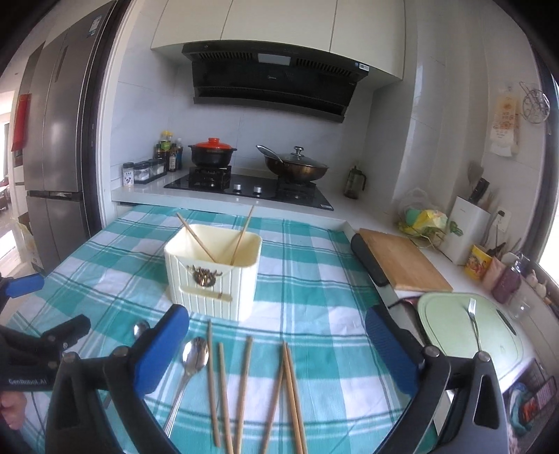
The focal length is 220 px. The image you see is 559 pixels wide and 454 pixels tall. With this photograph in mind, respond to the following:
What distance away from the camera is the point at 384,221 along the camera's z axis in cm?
90.0

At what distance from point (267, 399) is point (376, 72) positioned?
4.170 ft

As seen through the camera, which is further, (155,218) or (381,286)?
(155,218)

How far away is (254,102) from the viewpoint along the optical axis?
1016mm

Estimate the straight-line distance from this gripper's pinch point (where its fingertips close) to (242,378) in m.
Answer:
0.229

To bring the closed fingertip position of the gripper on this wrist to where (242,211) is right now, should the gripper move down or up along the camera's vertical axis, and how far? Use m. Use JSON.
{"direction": "up", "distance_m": 0.151}

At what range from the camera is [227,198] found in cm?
81.4

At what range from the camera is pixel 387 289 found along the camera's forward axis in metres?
0.455

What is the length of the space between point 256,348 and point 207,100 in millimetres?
1248

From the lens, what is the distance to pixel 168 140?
1.088 m

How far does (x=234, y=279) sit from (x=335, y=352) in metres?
0.223

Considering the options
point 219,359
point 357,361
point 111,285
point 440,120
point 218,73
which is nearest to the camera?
point 219,359

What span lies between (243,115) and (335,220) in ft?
2.820

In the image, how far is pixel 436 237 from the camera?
698 millimetres

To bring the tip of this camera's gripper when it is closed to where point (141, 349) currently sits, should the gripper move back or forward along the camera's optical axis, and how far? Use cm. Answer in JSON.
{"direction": "back", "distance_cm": 6.1}

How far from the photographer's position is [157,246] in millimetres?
537

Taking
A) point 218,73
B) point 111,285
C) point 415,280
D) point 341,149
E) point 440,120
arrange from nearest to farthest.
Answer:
point 111,285, point 415,280, point 440,120, point 218,73, point 341,149

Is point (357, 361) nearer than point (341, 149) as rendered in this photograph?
Yes

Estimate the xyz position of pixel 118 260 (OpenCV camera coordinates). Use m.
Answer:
(-0.411, 0.047, 0.449)

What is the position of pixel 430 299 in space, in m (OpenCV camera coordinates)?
(0.352, 0.132, 0.385)

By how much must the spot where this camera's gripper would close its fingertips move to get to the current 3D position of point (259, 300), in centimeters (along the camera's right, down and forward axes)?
(-3.6, 8.6, 30.7)

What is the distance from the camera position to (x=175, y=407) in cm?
20.3

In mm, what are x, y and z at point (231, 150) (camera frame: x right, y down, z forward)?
(-219, -449, 973)

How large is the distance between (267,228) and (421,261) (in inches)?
20.83

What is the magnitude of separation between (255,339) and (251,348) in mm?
22

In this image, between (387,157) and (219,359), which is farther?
(387,157)

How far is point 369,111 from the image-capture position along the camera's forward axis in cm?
108.7
